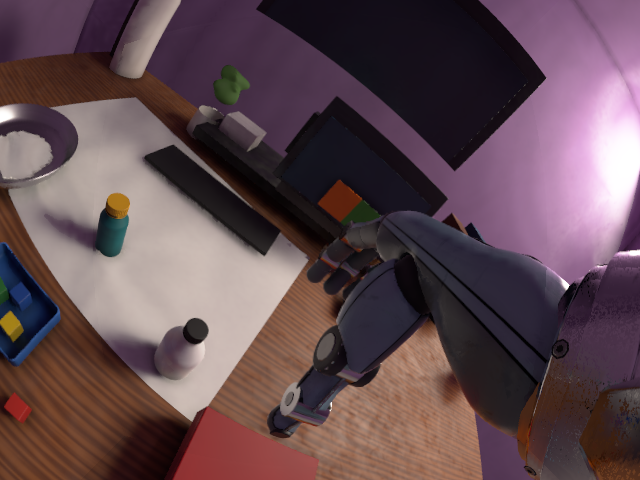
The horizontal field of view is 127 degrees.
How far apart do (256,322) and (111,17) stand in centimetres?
223.0

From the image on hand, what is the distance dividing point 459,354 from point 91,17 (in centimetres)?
263.9

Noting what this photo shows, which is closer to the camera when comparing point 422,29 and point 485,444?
point 422,29

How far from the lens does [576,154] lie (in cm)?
116.7

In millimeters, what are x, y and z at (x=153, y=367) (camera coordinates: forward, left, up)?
(377, 265, -203)

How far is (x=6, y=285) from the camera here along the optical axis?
0.837ft

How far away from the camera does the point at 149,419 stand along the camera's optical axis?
31.6 cm

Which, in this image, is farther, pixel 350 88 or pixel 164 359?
pixel 350 88

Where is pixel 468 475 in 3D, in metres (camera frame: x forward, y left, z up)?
(0.610, -0.467, -0.741)

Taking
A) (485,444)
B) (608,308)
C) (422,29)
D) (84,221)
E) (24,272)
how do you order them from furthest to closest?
1. (485,444)
2. (422,29)
3. (84,221)
4. (24,272)
5. (608,308)

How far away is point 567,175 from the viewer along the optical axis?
1.240m

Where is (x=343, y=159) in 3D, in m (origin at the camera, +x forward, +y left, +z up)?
(0.734, -0.061, 0.210)

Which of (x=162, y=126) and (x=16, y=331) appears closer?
(x=16, y=331)

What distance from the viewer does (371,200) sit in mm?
767

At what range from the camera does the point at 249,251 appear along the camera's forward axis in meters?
0.716

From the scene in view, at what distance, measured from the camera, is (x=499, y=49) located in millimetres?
628

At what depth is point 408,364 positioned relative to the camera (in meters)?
0.826

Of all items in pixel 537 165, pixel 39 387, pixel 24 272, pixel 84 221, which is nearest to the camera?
pixel 39 387

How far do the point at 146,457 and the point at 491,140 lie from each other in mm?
1734

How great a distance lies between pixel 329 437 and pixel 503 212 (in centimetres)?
152.7

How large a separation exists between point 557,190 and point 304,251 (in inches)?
61.30

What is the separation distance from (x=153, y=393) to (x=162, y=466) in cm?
11.6

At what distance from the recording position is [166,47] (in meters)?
1.298
